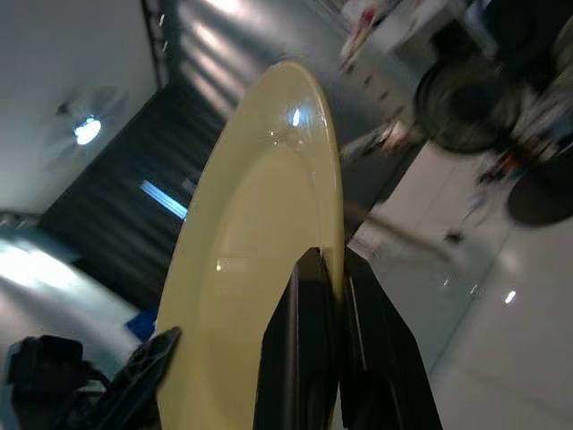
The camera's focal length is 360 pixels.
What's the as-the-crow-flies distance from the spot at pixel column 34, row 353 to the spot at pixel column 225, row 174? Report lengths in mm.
187
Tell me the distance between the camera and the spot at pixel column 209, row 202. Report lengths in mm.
228
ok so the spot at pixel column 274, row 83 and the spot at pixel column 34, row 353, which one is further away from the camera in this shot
spot at pixel column 34, row 353
